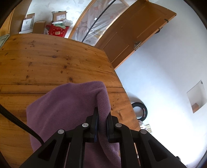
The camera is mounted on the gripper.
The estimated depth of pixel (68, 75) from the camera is 29.6 cm.
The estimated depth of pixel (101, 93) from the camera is 13.0 cm.
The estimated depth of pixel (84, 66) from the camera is 38.3 cm.
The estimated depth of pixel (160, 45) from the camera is 97.1 cm.
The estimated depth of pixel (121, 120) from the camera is 34.2 cm.
